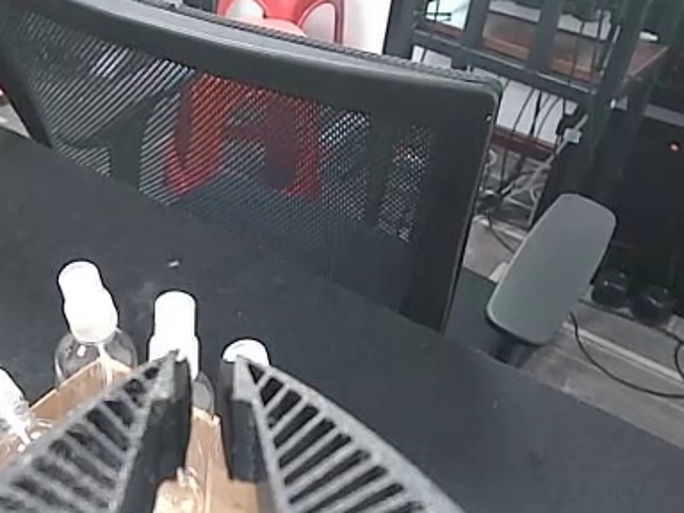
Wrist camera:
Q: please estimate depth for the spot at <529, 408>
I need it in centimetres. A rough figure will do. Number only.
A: 50
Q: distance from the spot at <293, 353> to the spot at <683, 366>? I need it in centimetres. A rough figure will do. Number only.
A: 113
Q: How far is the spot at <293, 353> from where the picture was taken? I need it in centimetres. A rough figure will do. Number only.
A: 51
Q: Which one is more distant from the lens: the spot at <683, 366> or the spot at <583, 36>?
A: spot at <683, 366>
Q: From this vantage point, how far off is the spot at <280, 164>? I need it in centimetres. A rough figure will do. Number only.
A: 51
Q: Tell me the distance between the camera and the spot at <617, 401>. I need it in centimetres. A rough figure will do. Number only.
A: 137
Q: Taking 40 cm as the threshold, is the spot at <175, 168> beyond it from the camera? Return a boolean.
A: true
